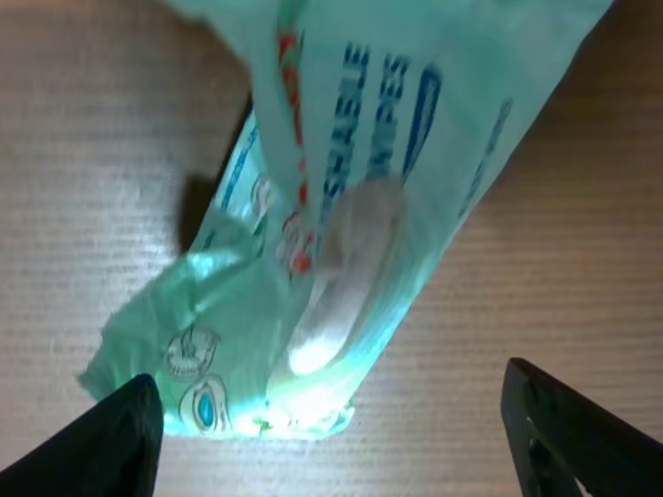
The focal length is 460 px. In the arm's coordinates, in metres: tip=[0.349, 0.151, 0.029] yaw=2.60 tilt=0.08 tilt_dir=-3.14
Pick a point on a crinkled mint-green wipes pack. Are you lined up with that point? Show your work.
Crinkled mint-green wipes pack: pixel (406, 71)
Spot straight below the gripper: (317, 402)
Error right in the image: about 0.017 m
Error up in the image: about 0.065 m
Image right, in the arm's axes = (cos(yaw), sin(yaw)) = (cos(2.60), sin(2.60)) = (-0.857, 0.516)
Image up, in the arm's axes = (-sin(yaw), cos(yaw)) = (-0.516, -0.857)
Move = error right * image right + error up * image up = 0.017 * (-0.857, 0.516) + 0.065 * (-0.516, -0.857) = (-0.048, -0.047) m
New position = tip + move = (0.349, 0.151) + (-0.048, -0.047) = (0.301, 0.104) m
Distance to move = sqrt((-0.048)^2 + (-0.047)^2) = 0.067 m
Lined up (within 0.02 m)? 0.067 >= 0.02, so no
